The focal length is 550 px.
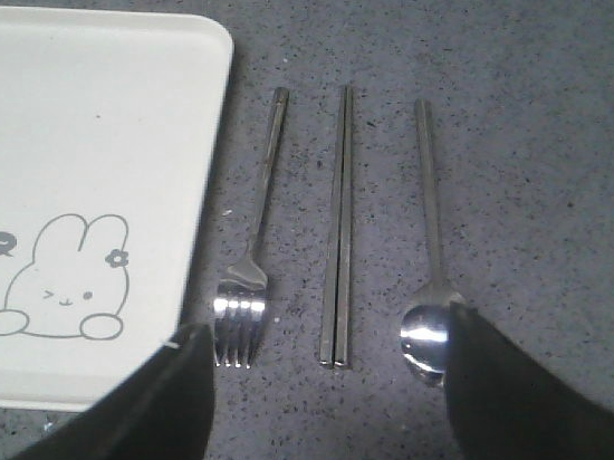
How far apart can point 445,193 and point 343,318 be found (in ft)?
0.324

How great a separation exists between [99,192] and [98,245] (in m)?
0.035

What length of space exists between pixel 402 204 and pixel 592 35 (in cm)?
20.9

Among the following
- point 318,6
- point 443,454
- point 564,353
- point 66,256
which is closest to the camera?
point 443,454

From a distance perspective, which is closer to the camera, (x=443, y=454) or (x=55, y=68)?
(x=443, y=454)

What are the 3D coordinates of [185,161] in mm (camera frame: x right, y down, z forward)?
(-72, -41, 328)

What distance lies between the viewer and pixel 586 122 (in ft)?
1.125

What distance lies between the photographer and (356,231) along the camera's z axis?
11.92 inches

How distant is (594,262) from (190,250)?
0.213 metres

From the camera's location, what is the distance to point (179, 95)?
0.357 m

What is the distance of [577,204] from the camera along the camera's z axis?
1.017 feet

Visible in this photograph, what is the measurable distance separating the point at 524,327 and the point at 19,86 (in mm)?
338

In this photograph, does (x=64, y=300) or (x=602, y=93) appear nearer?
(x=64, y=300)

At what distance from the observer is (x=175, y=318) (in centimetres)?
26.9

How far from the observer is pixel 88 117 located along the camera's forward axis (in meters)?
0.348

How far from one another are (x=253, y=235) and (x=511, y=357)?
0.719 ft

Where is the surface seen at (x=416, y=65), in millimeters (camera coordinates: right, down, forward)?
(75, -113, 372)

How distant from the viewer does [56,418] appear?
254 millimetres

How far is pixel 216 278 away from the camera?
28.8 centimetres

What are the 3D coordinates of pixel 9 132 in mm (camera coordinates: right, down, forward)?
(-181, -60, 341)

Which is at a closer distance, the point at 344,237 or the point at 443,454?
the point at 443,454

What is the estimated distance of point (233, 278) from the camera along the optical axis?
28.8cm

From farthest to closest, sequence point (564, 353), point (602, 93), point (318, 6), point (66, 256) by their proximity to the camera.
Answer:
point (318, 6), point (602, 93), point (66, 256), point (564, 353)
